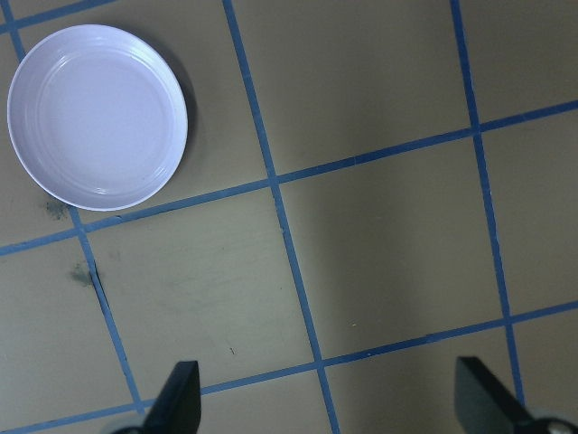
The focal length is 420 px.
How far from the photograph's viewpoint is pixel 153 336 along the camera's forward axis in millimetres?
524

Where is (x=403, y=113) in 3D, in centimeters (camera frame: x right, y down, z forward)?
(12.5, -11.5, 47.7)

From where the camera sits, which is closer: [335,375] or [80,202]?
[80,202]

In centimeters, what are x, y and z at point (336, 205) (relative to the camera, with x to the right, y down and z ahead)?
(5.0, -1.0, 49.5)

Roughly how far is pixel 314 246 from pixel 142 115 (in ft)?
0.822

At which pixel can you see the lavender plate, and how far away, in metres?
(97, 116), 0.475 metres

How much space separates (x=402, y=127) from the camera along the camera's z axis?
48.0 cm

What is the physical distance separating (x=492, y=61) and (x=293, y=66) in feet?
0.735

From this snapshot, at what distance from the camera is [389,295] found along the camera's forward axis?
513mm

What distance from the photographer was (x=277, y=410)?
0.540 metres

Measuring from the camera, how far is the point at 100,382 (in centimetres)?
53.5

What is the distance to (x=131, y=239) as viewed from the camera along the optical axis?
1.651ft

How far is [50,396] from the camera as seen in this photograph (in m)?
0.538

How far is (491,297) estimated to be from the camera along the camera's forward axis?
0.513 m

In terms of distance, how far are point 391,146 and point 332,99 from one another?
0.087 metres

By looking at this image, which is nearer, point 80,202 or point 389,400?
point 80,202

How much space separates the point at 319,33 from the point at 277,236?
236 mm
